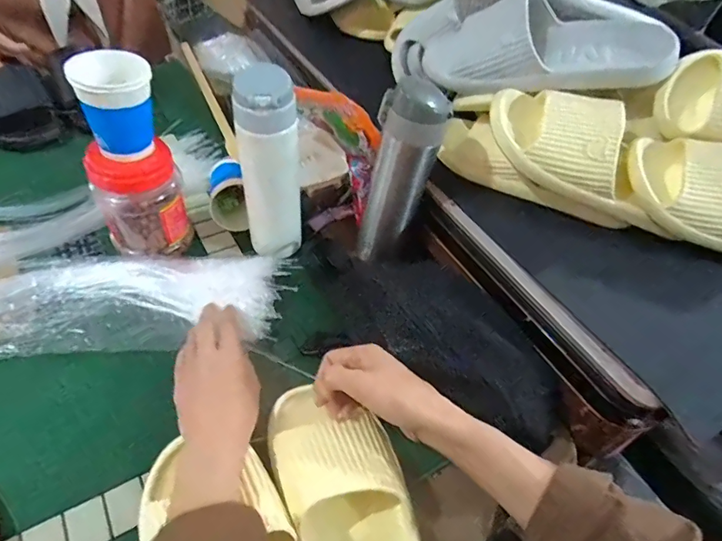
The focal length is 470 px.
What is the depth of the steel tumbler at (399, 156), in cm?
54.3
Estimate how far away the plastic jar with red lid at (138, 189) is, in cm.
53.4
